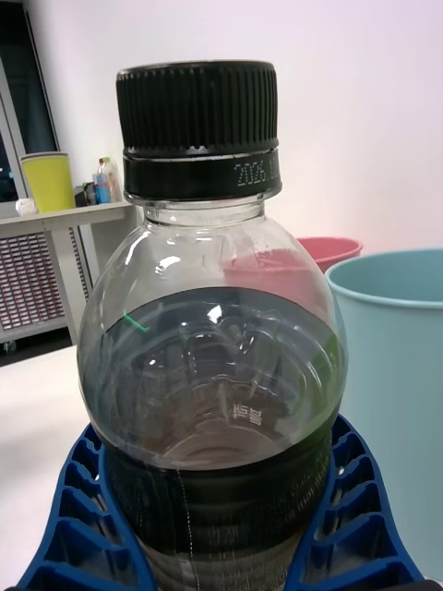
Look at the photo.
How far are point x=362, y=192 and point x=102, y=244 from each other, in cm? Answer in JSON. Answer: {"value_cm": 199.5}
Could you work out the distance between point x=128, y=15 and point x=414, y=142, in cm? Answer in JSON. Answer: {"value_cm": 107.3}
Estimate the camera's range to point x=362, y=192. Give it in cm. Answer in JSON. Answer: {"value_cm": 49.9}
